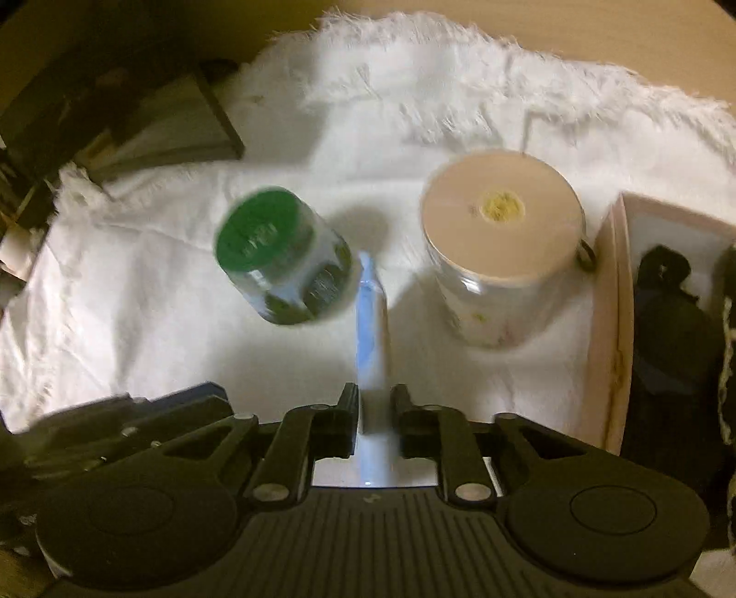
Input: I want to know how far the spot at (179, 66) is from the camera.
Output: 6.4 inches
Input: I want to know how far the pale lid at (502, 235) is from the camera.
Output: 5.8 inches
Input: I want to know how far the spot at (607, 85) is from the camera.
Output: 7.2 inches
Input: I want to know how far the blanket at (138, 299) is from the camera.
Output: 12.3 inches
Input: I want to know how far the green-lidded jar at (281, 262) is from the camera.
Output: 8.2 inches
